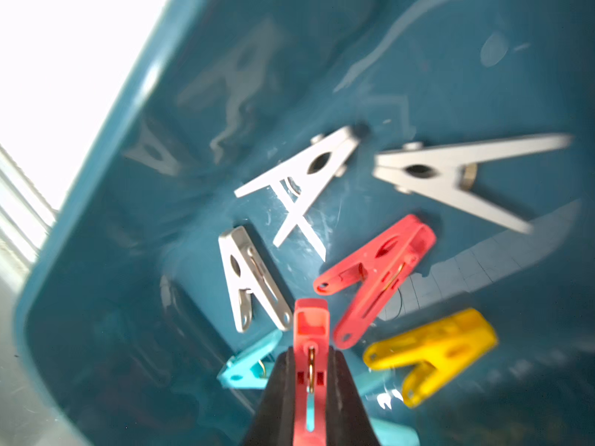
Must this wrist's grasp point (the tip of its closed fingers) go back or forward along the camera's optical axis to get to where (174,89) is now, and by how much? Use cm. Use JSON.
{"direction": "back", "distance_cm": 3.5}

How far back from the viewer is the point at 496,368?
0.358ft

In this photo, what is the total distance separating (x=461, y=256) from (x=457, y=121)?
50 millimetres

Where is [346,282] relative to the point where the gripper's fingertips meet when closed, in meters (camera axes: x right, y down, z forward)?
(0.017, -0.025, 0.020)

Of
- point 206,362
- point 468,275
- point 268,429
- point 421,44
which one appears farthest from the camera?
point 206,362

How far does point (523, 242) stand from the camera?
0.09 metres

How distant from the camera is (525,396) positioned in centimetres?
10.7

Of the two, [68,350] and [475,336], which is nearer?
[475,336]

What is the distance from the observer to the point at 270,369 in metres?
0.15

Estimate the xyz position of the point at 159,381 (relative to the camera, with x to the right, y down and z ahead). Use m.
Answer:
(-0.077, 0.084, 0.146)

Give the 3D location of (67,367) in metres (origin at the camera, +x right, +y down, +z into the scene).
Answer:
(-0.105, 0.062, 0.121)

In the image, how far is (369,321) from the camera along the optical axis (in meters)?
0.11

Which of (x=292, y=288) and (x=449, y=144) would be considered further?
(x=292, y=288)

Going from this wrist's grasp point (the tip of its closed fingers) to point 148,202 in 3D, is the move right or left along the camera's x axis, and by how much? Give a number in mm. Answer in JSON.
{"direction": "left", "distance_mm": 59}

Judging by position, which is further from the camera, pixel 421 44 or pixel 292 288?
pixel 292 288

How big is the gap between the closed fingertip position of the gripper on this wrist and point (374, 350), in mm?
43

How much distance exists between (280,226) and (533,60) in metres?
0.11

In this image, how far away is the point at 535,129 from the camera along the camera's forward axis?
0.08 m

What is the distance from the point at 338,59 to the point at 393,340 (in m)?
0.12

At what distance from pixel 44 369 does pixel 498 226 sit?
195 mm

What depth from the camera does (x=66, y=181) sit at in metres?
0.16

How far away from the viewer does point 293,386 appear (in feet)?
0.26

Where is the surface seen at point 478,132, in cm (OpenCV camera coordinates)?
(6.3, -3.0, 8.3)

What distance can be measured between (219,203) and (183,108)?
0.215 ft

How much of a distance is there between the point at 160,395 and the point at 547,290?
0.19m

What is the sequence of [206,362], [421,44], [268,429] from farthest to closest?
[206,362] > [421,44] > [268,429]

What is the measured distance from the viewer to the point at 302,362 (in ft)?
0.29
